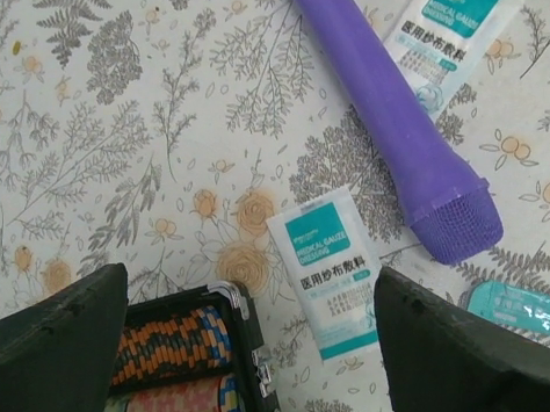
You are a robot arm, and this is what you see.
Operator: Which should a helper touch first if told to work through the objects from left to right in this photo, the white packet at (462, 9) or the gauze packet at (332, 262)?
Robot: The gauze packet.
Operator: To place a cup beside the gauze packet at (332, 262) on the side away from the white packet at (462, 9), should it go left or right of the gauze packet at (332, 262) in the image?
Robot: Left.
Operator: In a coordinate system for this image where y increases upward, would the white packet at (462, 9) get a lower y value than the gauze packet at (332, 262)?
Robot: No.
